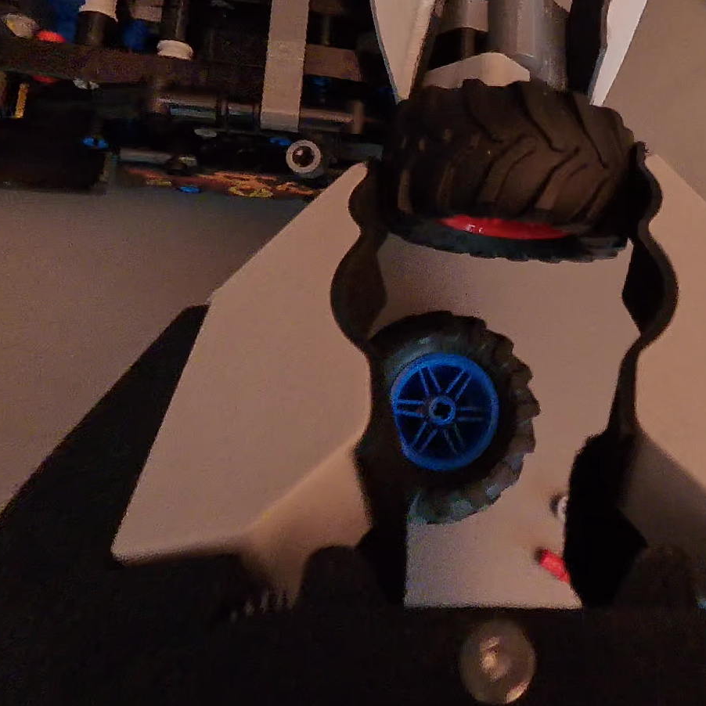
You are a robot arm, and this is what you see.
Prompt: Between point <5, 0> and point <374, 700>, what's closest to the camera?
Response: Point <374, 700>.

Prompt: Is it point <459, 406> or point <537, 118> that's closer to the camera?
Response: Point <537, 118>.

Prompt: Which is the far one, point <495, 466> or point <247, 574>?
Response: Point <495, 466>.

Prompt: Tell me how far it is between point <247, 574> and point <5, 0>. Give it in cm. Round it.
Response: 15 cm.

Prompt: Where along the depth axis is point <510, 697>, counting from the camera in cm? Round it.
Response: 5 cm.

